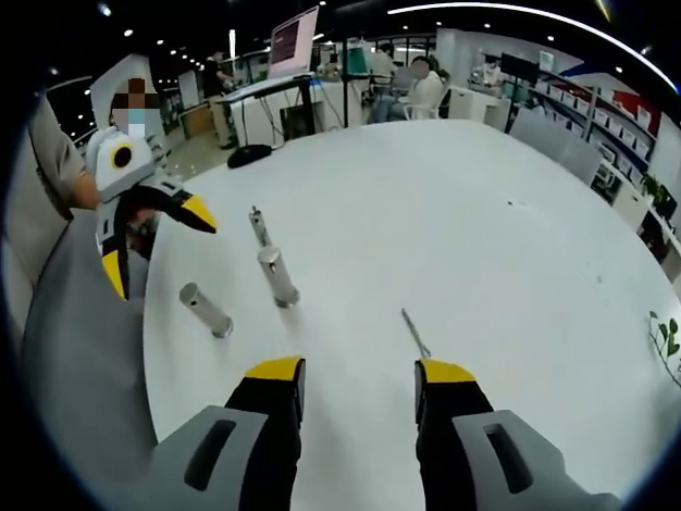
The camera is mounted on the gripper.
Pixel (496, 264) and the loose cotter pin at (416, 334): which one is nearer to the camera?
Of pixel (496, 264) and the loose cotter pin at (416, 334), the lower depth value goes to the loose cotter pin at (416, 334).

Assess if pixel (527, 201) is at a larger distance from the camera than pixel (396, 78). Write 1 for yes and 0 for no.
0

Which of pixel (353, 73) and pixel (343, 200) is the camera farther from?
Seen from the camera, of pixel (353, 73) and pixel (343, 200) the further one is pixel (353, 73).

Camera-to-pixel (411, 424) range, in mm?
In camera coordinates, pixel (411, 424) has a depth of 135 mm.

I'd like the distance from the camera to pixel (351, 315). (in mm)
Relative to the camera, pixel (351, 315) sits at a depth of 207 mm.

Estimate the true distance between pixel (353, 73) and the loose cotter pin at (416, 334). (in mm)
The direct distance between pixel (353, 73) and the loose cotter pin at (416, 334) works out to 1944 mm.

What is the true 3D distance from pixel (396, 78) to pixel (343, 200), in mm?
As the crow flies, pixel (396, 78) to pixel (343, 200) is 3292 mm.

